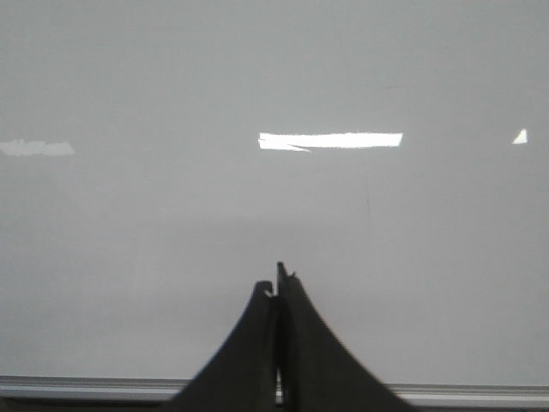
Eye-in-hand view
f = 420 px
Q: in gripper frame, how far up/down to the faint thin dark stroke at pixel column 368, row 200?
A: Down by 5.5cm
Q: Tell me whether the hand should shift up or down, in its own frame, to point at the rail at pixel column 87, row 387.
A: Down
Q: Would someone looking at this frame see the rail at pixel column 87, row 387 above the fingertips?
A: No
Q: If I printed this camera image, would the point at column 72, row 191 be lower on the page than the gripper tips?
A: No
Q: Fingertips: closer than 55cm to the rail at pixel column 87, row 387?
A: Yes
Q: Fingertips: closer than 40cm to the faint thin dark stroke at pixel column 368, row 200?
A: Yes
